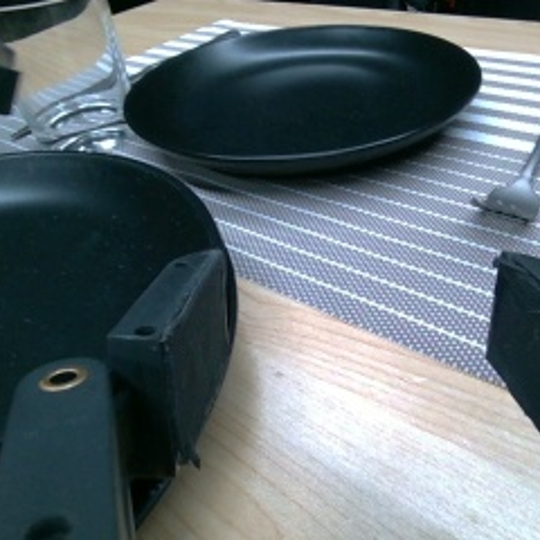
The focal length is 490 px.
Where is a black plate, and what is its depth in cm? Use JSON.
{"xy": [298, 100], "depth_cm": 31.5}
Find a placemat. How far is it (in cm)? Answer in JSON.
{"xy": [367, 241], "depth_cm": 21.2}
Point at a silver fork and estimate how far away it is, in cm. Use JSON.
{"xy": [514, 199], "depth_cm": 22.0}
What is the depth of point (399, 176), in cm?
25.0
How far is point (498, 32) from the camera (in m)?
0.41
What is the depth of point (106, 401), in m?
0.06
